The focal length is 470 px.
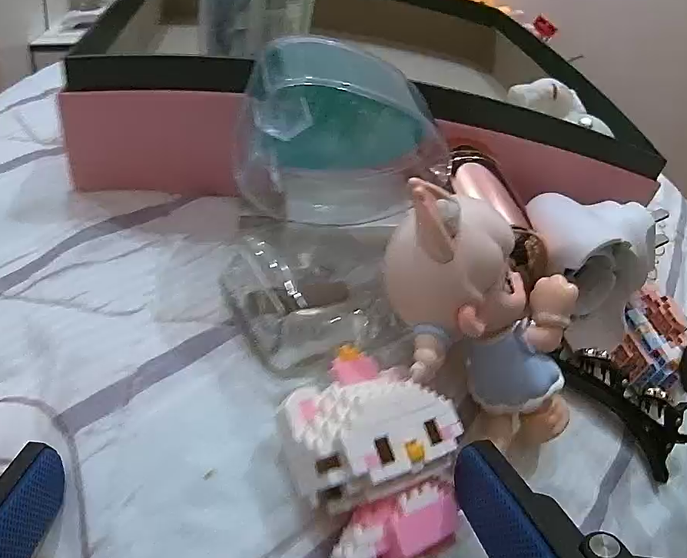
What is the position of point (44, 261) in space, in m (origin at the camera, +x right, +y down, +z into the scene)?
(-0.099, -0.007, 0.136)

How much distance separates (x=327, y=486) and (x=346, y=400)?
0.021 metres

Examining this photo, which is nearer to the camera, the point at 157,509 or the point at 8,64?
the point at 157,509

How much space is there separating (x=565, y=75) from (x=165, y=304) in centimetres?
28.9

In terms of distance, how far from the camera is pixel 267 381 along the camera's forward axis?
0.130 m

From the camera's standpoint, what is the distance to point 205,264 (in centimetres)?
15.4

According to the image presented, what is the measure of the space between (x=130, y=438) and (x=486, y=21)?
0.405 m

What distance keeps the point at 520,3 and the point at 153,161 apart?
4.738 feet

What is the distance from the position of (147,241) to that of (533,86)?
21.9 centimetres

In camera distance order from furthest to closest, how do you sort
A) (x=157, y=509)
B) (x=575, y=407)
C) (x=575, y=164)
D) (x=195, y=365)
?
(x=575, y=164)
(x=575, y=407)
(x=195, y=365)
(x=157, y=509)

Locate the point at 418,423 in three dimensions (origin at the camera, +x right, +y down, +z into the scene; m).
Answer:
(0.018, 0.033, 0.105)

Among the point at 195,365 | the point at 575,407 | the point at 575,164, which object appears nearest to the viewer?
the point at 195,365

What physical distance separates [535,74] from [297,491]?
1.060ft

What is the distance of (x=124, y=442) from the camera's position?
10.5 centimetres

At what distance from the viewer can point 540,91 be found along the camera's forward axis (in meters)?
0.234

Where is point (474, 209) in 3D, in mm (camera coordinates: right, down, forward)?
(34, -18, 119)

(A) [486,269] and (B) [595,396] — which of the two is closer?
(A) [486,269]

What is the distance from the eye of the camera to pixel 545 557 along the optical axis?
68mm

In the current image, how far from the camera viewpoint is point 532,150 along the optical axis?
187 millimetres

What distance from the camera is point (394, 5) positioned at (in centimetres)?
34.0

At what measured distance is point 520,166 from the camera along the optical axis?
193 millimetres

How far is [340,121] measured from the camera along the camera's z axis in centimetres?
12.8

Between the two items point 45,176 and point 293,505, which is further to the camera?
point 45,176
